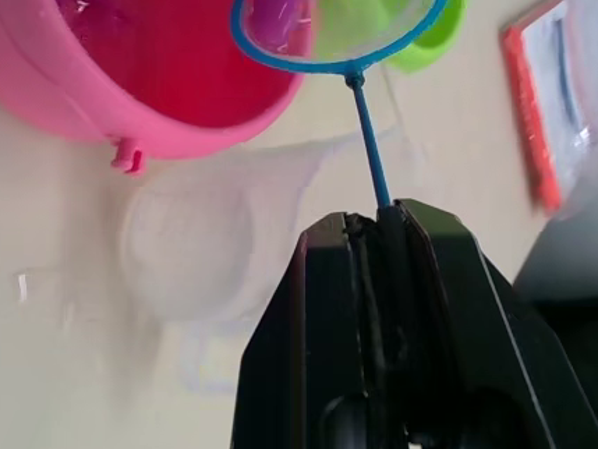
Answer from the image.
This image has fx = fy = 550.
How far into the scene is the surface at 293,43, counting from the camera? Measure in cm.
~19 cm.
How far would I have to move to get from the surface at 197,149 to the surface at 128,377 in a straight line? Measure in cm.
~13 cm.
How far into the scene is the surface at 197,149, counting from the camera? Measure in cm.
~18 cm.
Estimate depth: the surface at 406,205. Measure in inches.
~3 in.
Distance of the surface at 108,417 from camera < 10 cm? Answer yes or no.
No.
